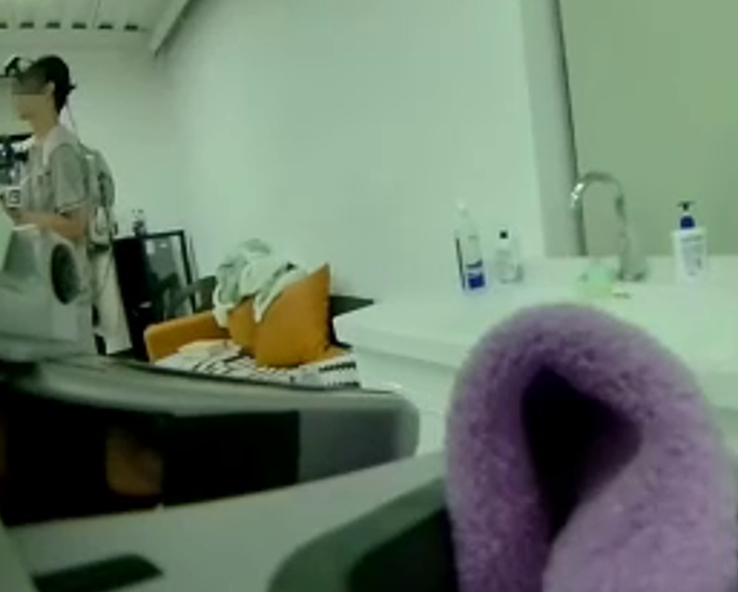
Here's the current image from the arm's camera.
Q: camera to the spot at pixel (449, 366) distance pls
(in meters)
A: 0.77 metres
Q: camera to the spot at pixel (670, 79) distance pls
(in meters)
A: 0.81 metres
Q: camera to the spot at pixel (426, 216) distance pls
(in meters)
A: 1.41 metres
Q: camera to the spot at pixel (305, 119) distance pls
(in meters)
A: 1.92 metres
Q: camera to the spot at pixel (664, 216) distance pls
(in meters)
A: 0.93 metres
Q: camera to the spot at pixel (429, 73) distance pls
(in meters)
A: 1.26 metres
